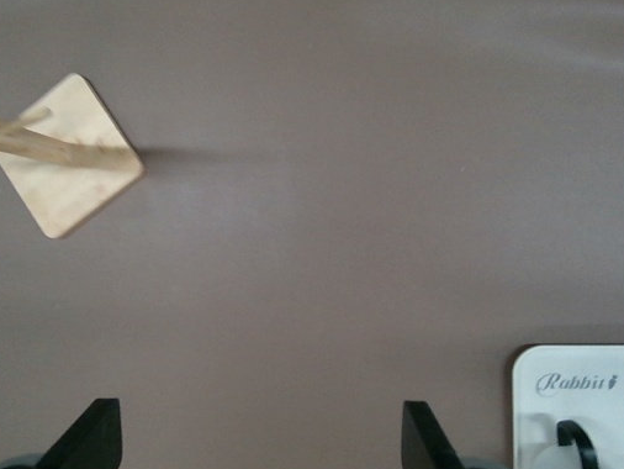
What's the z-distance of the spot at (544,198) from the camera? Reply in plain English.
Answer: Roughly 22.2 inches from the viewpoint.
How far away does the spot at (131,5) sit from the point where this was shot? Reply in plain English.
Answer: Maybe 24.0 inches.
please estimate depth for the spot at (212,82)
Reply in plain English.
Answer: Close to 23.6 inches.
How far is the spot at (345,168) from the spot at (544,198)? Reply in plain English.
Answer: It comes to 9.1 inches.
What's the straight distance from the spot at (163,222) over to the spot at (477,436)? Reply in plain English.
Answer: Approximately 18.2 inches.
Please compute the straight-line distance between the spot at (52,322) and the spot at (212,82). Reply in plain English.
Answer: Around 14.9 inches.
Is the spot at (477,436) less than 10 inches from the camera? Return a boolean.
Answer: false
